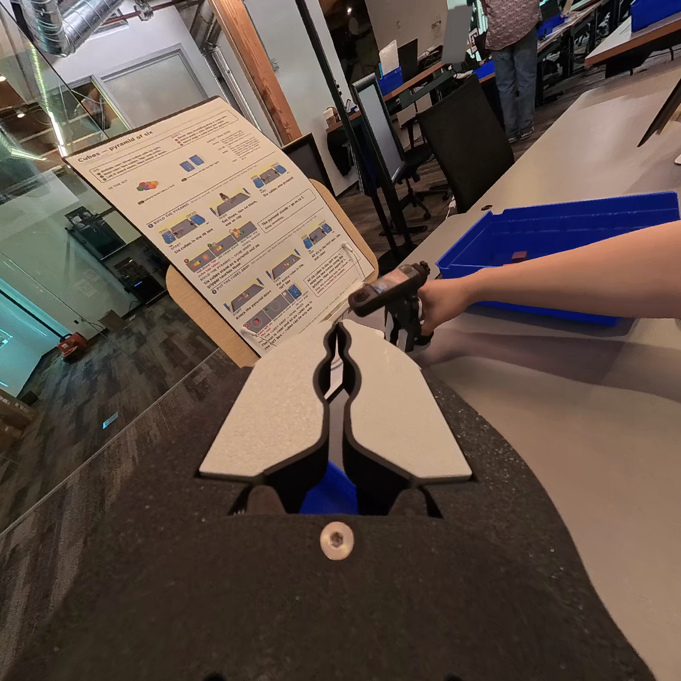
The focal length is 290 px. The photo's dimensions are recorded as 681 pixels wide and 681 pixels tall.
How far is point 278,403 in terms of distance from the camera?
8.2 centimetres

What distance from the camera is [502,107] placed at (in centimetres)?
331.3

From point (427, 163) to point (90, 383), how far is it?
19.228ft

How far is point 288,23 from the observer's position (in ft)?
14.115

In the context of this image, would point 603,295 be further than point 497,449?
Yes

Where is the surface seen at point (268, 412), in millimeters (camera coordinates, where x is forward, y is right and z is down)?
(79, -20, 20)

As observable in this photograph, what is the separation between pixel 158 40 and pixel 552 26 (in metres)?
4.714

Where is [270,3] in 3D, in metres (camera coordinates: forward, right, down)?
(4.095, -1.009, -4.826)

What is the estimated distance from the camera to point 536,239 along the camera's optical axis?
1.953ft

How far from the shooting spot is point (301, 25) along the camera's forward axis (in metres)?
4.416

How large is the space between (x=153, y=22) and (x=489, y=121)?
148.80 inches

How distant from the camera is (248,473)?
2.50 inches

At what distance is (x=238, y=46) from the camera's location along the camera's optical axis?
2353 millimetres

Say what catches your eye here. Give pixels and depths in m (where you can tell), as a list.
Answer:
- dark purple cube (519, 255)
- standing person (516, 66): 2.861 m
- blue bin (552, 236): 0.572 m
- instruction board (221, 228): 0.454 m
- wooden stand (206, 313): 0.435 m

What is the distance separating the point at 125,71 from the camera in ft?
9.485

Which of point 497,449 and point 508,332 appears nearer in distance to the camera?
point 497,449

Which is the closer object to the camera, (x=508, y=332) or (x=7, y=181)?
(x=508, y=332)

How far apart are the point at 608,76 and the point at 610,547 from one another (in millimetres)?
2193
